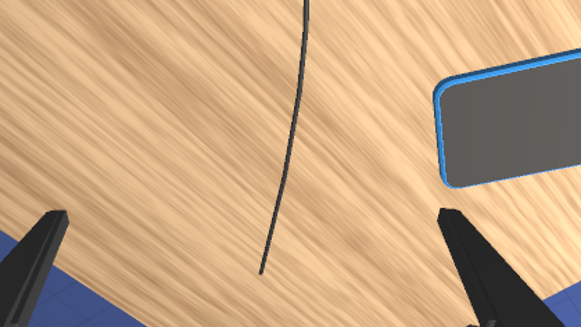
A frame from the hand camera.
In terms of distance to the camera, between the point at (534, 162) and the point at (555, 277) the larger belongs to the point at (555, 277).
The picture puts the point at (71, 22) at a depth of 271mm.
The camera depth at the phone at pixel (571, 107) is 306mm.
